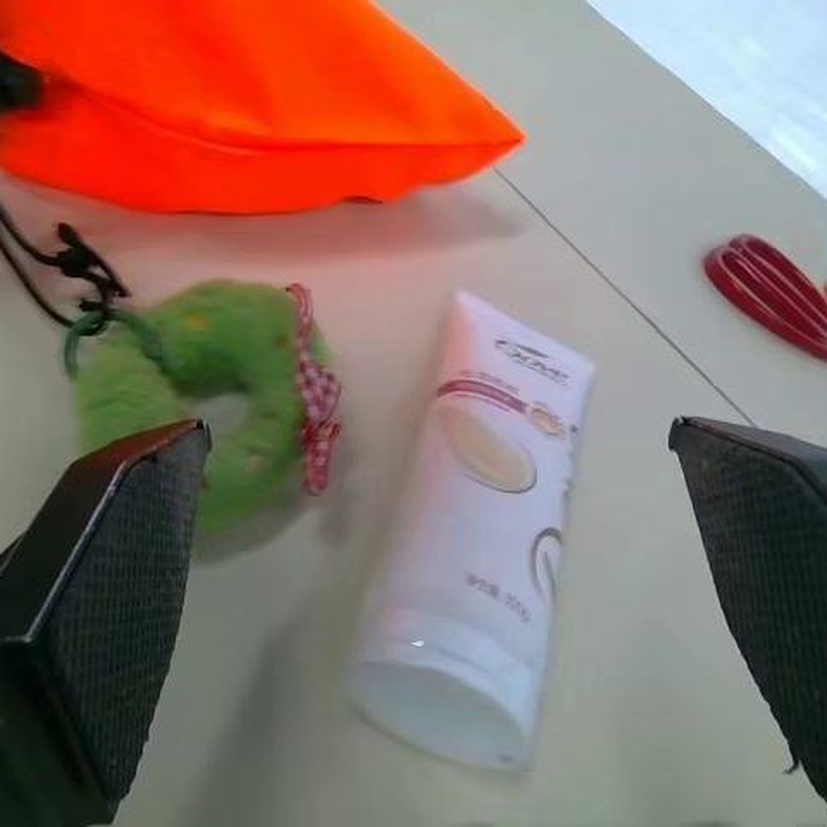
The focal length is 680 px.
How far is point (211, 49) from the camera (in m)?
0.201
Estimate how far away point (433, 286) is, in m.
0.265
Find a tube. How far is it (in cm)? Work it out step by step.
Pixel: (479, 516)
Opposite edges: (397, 512), (560, 549)
Apparent size = √((560 − 397)² + (549 − 512)²) = 167 px
Real size ≈ 4.3 cm
Distance = focal length × real size ÷ apparent size = 680 × 4.3 ÷ 167 = 17.5 cm
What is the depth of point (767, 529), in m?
0.078
